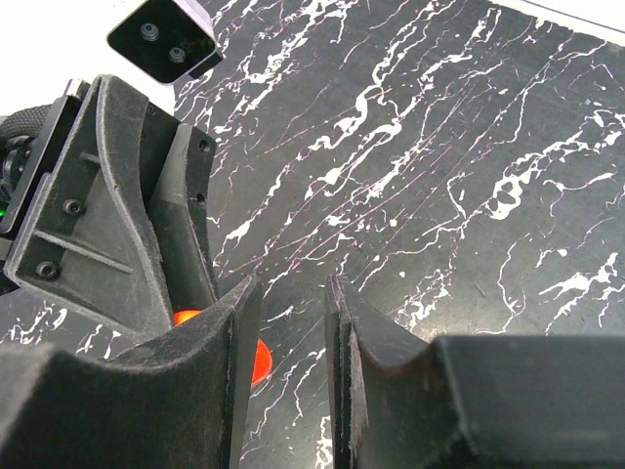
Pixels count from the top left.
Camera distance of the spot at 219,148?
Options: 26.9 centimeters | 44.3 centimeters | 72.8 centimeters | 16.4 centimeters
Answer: 44.3 centimeters
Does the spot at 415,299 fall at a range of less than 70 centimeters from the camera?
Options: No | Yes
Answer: Yes
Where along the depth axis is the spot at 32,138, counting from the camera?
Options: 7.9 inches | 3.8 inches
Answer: 7.9 inches
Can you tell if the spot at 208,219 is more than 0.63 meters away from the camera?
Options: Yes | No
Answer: No
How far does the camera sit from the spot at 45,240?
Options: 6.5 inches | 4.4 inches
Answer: 6.5 inches
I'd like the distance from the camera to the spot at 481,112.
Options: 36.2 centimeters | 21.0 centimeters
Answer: 36.2 centimeters
